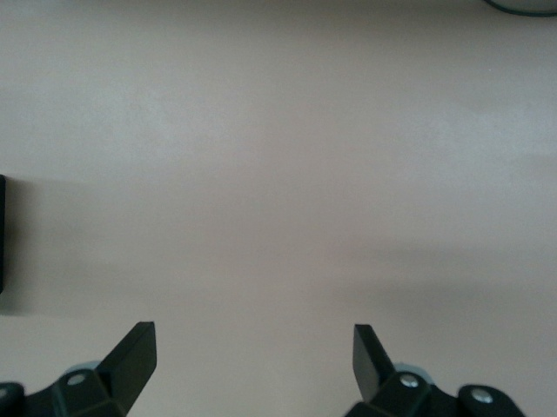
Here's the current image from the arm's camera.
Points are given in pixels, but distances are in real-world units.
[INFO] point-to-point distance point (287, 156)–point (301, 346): 324 mm.
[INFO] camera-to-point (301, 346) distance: 580 mm.
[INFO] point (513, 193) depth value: 543 mm.
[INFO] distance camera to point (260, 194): 552 mm.
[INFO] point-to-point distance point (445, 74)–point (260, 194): 347 mm.
